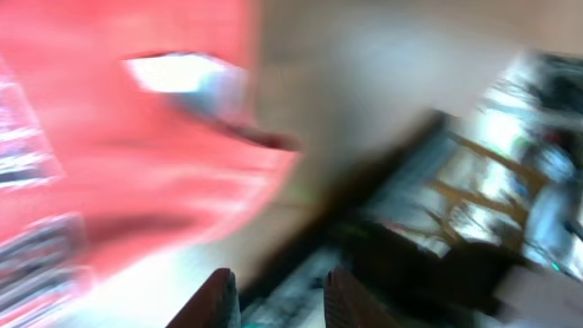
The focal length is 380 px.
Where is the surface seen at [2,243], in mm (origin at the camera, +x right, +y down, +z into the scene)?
(-142, 39, 185)

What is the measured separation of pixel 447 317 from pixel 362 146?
0.548 ft

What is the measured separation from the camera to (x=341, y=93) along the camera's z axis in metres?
0.33

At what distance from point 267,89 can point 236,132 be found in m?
0.04

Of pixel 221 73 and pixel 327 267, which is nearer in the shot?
pixel 221 73

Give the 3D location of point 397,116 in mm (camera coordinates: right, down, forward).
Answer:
(110, -50, 403)

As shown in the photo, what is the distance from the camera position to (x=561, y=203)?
2475mm

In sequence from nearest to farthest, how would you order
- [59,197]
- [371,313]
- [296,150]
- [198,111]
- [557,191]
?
[371,313] → [59,197] → [198,111] → [296,150] → [557,191]

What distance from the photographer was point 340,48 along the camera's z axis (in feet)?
1.01

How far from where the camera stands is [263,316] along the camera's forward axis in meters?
0.32

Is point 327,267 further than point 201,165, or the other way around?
point 327,267

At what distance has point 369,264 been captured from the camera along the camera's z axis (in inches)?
13.37

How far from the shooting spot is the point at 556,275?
257 millimetres

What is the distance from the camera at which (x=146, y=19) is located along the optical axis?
196 millimetres

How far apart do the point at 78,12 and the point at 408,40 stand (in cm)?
29.6

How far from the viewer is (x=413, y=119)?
431mm

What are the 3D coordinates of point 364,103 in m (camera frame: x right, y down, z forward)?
(0.067, -0.056, 0.355)

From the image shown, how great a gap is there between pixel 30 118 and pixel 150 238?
0.10 m

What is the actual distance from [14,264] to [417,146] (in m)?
0.37

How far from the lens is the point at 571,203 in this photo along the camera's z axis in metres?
2.46

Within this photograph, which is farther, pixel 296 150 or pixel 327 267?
pixel 327 267

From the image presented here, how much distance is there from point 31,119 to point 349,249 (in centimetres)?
27.3

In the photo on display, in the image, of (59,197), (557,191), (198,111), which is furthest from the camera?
(557,191)
